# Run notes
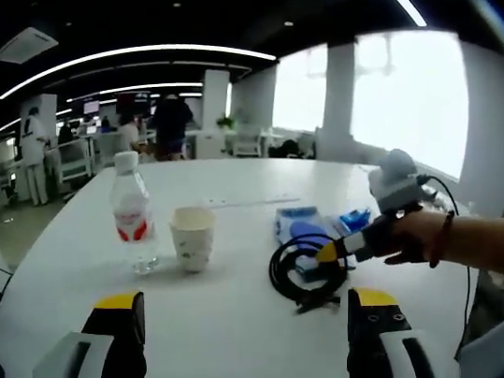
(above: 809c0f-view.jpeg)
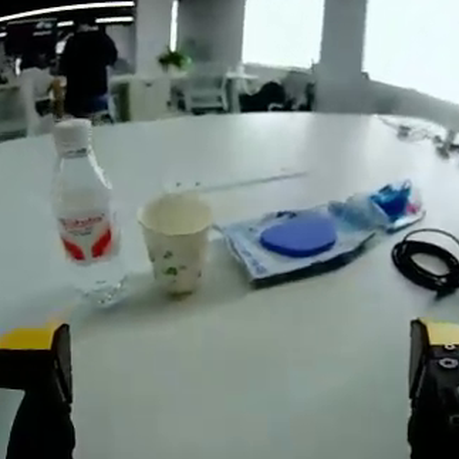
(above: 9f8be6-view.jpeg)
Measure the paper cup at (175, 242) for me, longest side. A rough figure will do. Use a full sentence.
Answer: At full length, the paper cup at (175, 242) measures close to 103 millimetres.
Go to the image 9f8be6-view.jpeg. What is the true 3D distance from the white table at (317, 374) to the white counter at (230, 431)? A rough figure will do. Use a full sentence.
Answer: The Euclidean distance from the white table at (317, 374) to the white counter at (230, 431) measures 87 millimetres.
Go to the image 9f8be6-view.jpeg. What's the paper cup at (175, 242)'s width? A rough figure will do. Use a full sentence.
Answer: The estimated width of the paper cup at (175, 242) is 56 millimetres.
